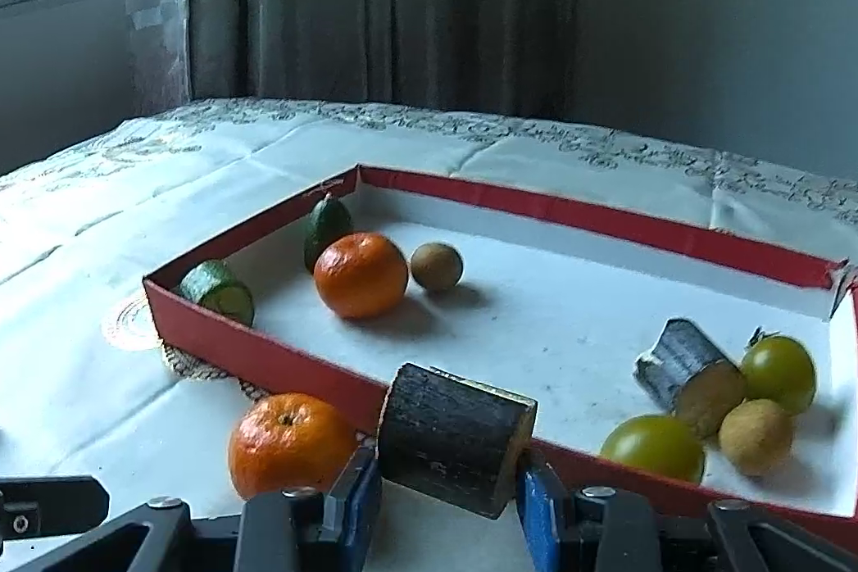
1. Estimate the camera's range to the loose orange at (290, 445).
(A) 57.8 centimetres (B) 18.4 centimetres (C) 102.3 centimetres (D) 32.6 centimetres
B
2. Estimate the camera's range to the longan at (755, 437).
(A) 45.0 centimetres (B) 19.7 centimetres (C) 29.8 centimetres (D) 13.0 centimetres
B
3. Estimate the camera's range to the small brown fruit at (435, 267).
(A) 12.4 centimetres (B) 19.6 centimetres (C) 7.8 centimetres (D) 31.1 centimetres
D
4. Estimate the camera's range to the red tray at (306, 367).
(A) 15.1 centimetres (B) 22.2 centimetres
B
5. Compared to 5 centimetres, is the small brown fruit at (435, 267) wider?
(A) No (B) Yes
A
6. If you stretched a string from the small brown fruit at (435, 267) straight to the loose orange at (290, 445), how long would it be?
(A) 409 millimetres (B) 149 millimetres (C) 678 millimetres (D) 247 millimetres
B
